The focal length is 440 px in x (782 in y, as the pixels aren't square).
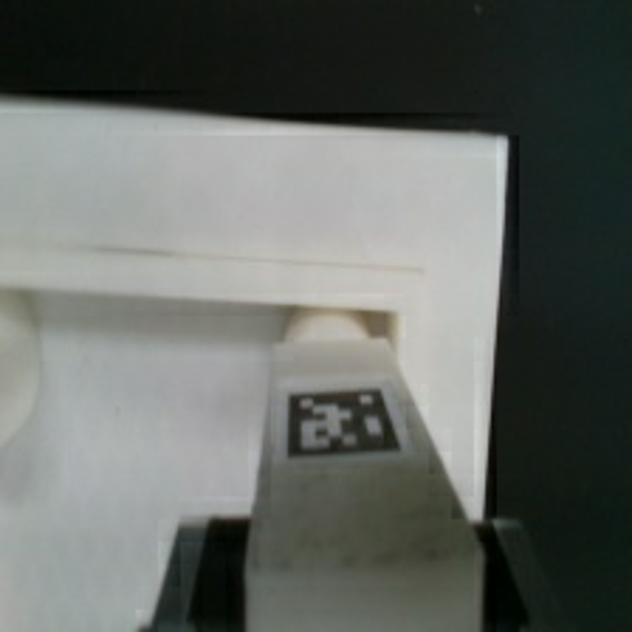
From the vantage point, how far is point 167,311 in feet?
0.48

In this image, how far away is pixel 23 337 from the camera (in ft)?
0.47

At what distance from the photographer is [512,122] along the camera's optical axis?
0.459ft

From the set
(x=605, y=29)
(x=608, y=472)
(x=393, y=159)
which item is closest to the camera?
(x=393, y=159)

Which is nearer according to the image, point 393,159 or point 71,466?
point 393,159

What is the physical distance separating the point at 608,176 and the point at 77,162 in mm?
156

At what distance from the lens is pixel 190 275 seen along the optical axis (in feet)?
0.39

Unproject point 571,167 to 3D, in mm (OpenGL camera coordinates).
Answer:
(79, 26, -142)

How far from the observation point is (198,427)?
15.2 centimetres

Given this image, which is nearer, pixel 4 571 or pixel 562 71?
pixel 562 71

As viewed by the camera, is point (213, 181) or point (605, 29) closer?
point (213, 181)

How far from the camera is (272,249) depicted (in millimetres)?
117

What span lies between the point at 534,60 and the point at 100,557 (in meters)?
0.17

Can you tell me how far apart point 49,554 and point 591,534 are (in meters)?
0.19

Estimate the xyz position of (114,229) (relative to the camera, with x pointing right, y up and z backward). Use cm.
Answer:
(-5.4, 1.2, -11.7)

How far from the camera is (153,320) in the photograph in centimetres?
14.7

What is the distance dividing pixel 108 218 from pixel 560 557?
0.16 meters

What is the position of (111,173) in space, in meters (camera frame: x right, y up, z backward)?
(-0.054, 0.020, -0.115)

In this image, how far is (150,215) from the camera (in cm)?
11.6

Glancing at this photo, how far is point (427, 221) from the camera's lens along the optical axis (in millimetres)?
116

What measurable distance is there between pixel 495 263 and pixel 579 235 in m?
0.05

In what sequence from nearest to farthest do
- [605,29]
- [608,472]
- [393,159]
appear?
1. [393,159]
2. [605,29]
3. [608,472]

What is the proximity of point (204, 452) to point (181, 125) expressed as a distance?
68mm
